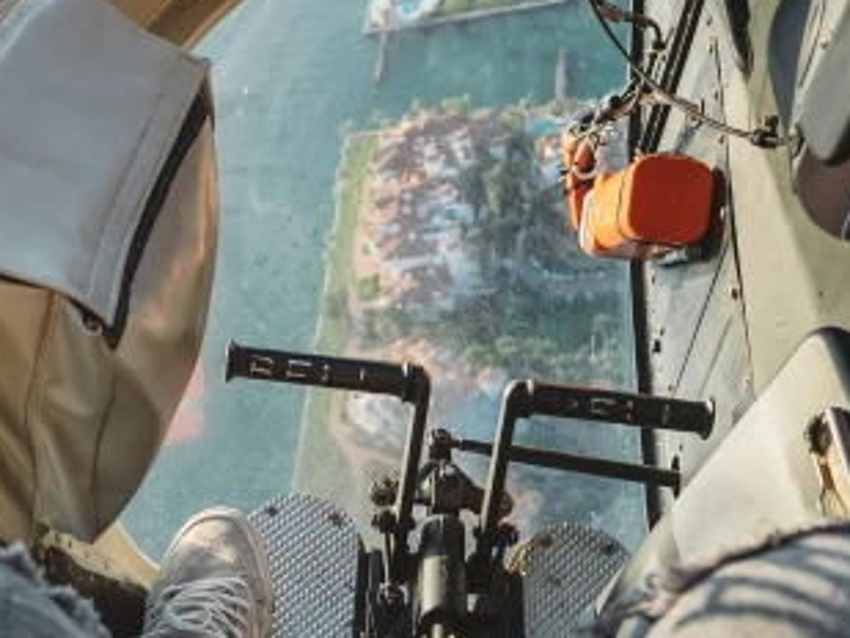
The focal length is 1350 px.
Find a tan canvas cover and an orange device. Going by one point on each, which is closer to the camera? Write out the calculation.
Tan canvas cover: at (67, 262), depth ≈ 81.5 cm
Orange device: at (639, 202), depth ≈ 117.8 cm
Compare the depths: 81.5 < 117.8
Closer to the camera: tan canvas cover
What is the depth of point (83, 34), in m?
0.932
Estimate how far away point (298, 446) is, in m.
1.761
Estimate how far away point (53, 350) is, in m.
0.814
